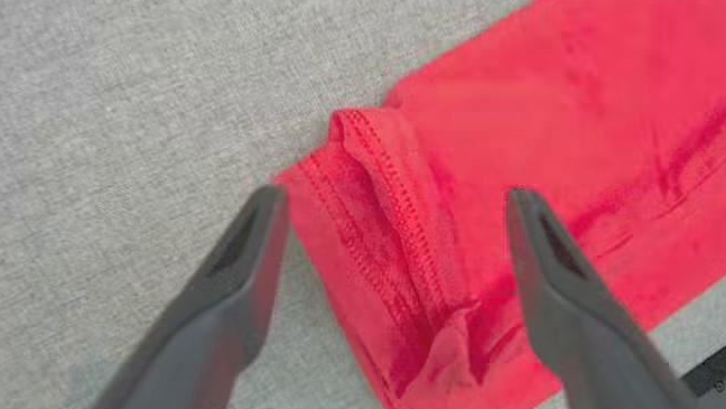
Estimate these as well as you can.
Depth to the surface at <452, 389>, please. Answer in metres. 0.197m
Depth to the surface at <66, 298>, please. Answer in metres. 0.181m
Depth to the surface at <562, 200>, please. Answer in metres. 0.206m
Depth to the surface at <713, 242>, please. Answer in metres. 0.224m
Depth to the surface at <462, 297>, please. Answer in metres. 0.189m
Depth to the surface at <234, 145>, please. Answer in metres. 0.188m
